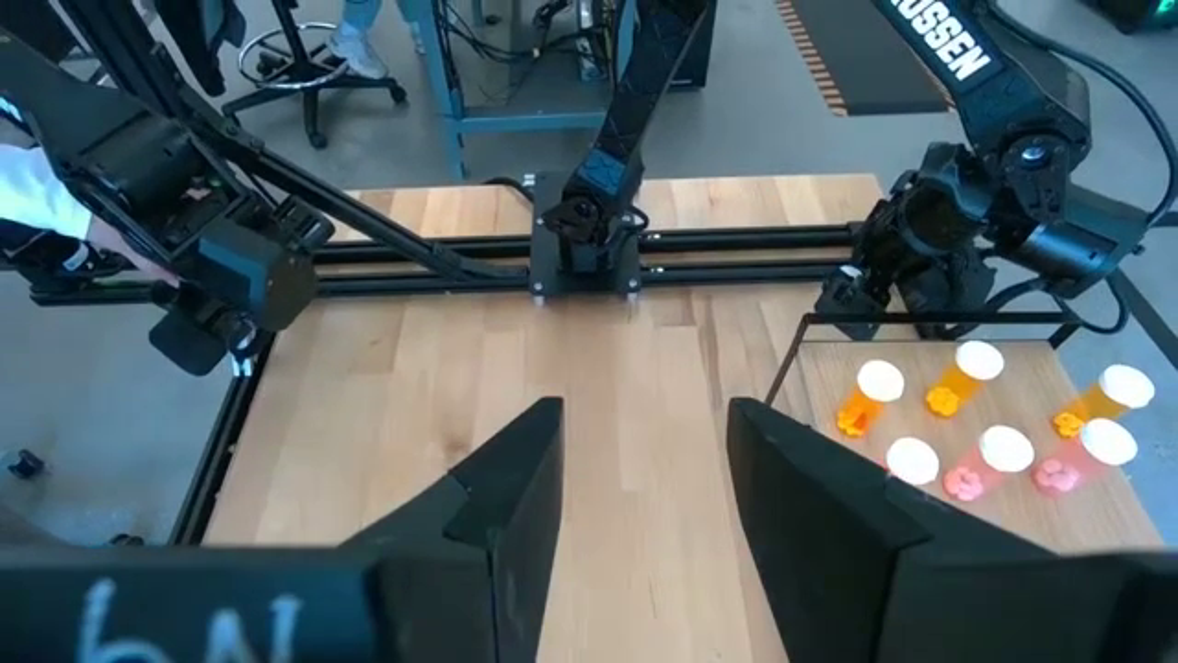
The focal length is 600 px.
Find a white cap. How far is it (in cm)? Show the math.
Pixel: (1007, 452)
Endpoints: (981, 449), (1033, 449)
Span in the image = 1033 - 981 = 52 px
Physical span ≈ 3.0 cm
Depth = focal length · physical span / span in the image = 600 · 3.0 / 52 = 34.6 cm
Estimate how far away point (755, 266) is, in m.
0.700
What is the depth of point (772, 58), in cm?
266.0
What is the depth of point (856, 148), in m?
2.235
